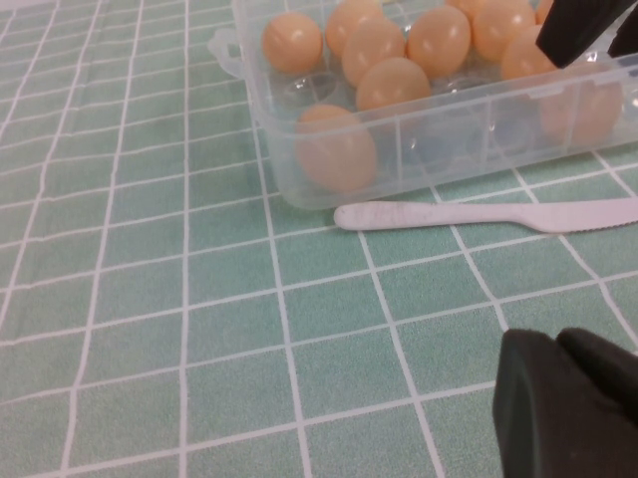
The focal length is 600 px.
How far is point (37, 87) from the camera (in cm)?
50.7
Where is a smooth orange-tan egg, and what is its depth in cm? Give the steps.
Pixel: (337, 159)
Edges: (295, 148), (375, 148)
Span in pixels = 375 - 295 = 80 px
Real span ≈ 4.0 cm
Depth = focal length * real span / span in pixels = 600 * 4.0 / 80 = 30.0 cm
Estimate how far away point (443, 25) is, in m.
0.370
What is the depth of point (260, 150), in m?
0.387
